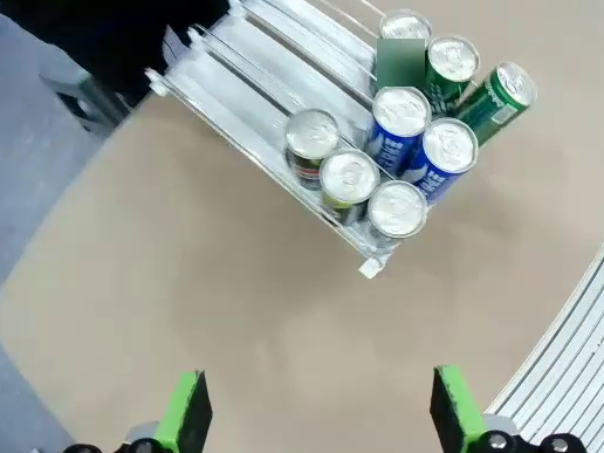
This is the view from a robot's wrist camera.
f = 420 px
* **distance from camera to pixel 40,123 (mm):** 1515
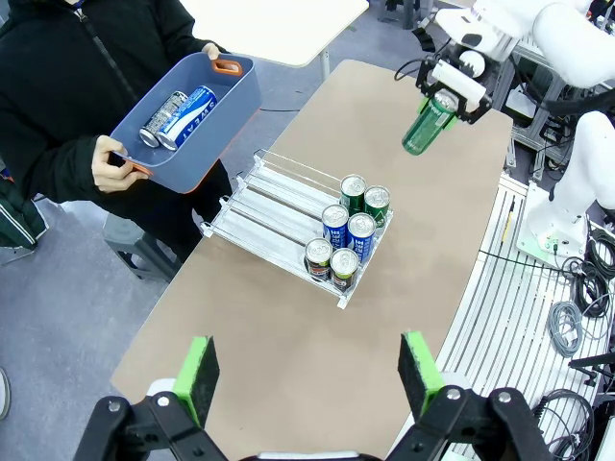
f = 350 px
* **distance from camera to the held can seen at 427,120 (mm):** 570
